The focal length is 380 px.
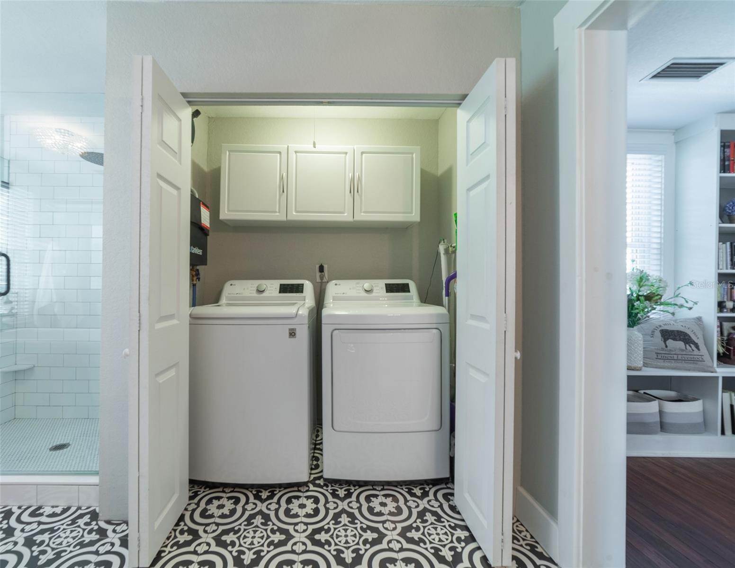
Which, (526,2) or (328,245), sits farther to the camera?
(328,245)

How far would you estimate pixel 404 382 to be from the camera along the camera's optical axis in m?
2.03

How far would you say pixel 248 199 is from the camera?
2629 millimetres

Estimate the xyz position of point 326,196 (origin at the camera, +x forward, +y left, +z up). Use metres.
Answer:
(2.67, 0.29, 0.62)

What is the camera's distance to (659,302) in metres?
2.70

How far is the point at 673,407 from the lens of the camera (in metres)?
2.50

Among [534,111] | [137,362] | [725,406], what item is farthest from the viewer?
[725,406]

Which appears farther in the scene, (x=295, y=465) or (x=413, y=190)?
(x=413, y=190)

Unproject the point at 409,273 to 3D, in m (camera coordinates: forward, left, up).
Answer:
(3.01, -0.34, 0.08)

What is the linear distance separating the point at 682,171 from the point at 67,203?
4245 millimetres

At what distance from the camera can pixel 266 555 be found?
154cm

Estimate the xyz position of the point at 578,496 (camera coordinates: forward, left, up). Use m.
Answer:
(1.33, -0.75, -0.75)

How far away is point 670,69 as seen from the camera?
7.23 ft

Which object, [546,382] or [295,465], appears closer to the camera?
[546,382]

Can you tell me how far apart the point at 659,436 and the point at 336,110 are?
318 cm

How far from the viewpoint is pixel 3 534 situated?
165cm

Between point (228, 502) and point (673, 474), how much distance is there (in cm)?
256

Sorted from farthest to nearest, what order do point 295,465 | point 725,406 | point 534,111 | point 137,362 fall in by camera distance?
point 725,406, point 295,465, point 534,111, point 137,362

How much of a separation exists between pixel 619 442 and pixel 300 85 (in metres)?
1.96

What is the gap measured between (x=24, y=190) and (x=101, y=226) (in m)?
0.49

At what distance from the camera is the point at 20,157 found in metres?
2.17

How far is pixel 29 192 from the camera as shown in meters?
2.14

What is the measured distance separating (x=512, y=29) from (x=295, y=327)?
5.97ft
